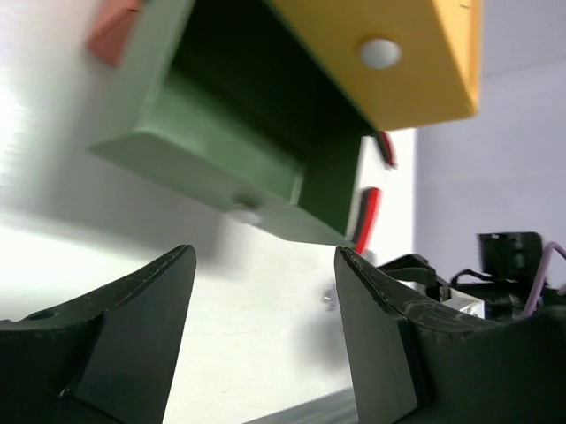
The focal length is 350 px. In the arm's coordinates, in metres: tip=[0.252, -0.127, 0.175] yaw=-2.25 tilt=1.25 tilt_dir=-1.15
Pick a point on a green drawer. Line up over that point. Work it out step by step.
Green drawer: at (233, 119)
Where the gripper would land: (87, 255)
Gap right in the image ≈ 0.060 m
Gap up in the image ≈ 0.100 m
Image right, in the arm's axes = (cos(yaw), sin(yaw)) = (cos(-2.25), sin(-2.25)) = (-0.628, -0.778)
Image up, in the arm's axes = (-sin(yaw), cos(yaw)) = (0.778, -0.628)
Move = gap right × image right + gap up × image up = 0.060 × (-0.628, -0.778) + 0.100 × (0.778, -0.628) = (0.040, -0.109) m
Target = tip + move = (0.252, -0.127) + (0.040, -0.109) = (0.292, -0.236) m
Distance to move = √(0.040² + (-0.109)²) = 0.116 m
Lined up before moving (within 0.02 m)? 0.116 ≥ 0.02, so no
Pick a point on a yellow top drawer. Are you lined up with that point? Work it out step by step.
Yellow top drawer: at (431, 87)
Where the gripper would land: (87, 255)
Gap right in the image ≈ 0.119 m
Gap up in the image ≈ 0.111 m
Image right, in the arm's axes = (cos(yaw), sin(yaw)) = (cos(-2.25), sin(-2.25)) = (-0.628, -0.778)
Image up, in the arm's axes = (-sin(yaw), cos(yaw)) = (0.778, -0.628)
Move = gap right × image right + gap up × image up = 0.119 × (-0.628, -0.778) + 0.111 × (0.778, -0.628) = (0.012, -0.162) m
Target = tip + move = (0.252, -0.127) + (0.012, -0.162) = (0.264, -0.289) m
Distance to move = √(0.012² + (-0.162)²) = 0.162 m
Lined up (within 0.02 m)? 0.162 ≥ 0.02, so no
